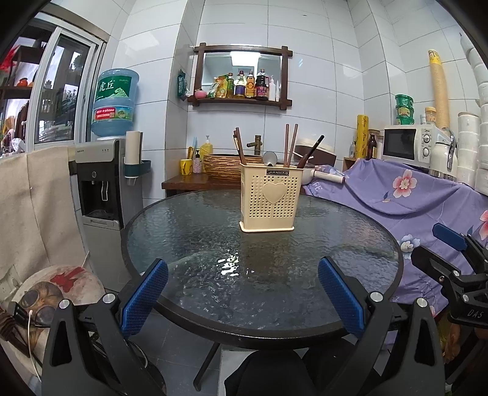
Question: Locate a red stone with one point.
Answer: can't see any red stone

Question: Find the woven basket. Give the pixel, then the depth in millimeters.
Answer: (223, 166), 988 millimetres

